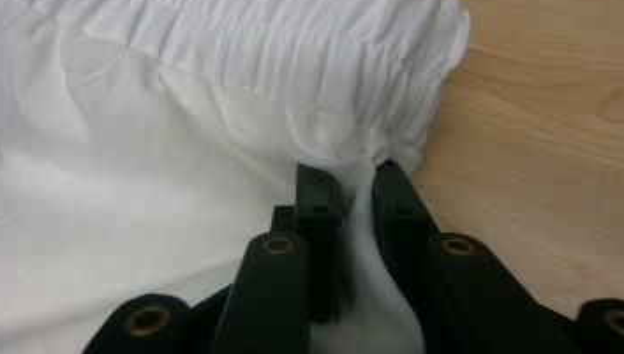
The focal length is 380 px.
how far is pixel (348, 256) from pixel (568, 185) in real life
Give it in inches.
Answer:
3.1 inches
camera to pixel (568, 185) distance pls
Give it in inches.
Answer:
4.6 inches
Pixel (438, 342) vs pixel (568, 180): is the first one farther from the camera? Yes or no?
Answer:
no
